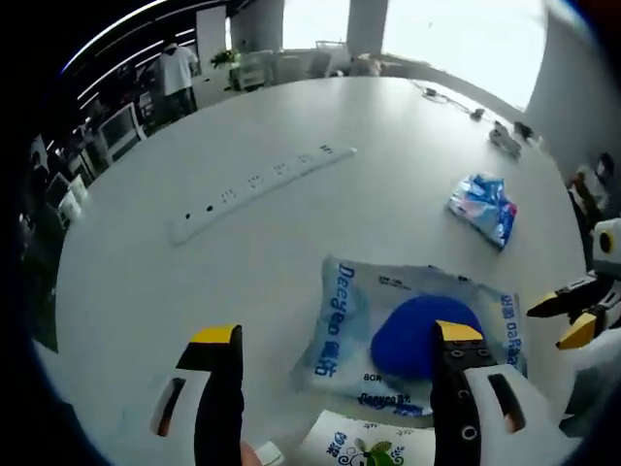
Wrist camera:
<question>What's the distance from my viewpoint to the spot at pixel [406, 387]?
(1) 12.2 cm
(2) 19.9 cm</question>
<answer>1</answer>
<question>i need the depth for the spot at pixel [282, 307]
(1) 9.9 cm
(2) 27.7 cm
(3) 46.3 cm
(4) 16.5 cm</question>
<answer>4</answer>
<question>Compared with the spot at pixel [245, 343], is the spot at pixel [432, 198] farther from the camera?
(1) Yes
(2) No</question>
<answer>1</answer>
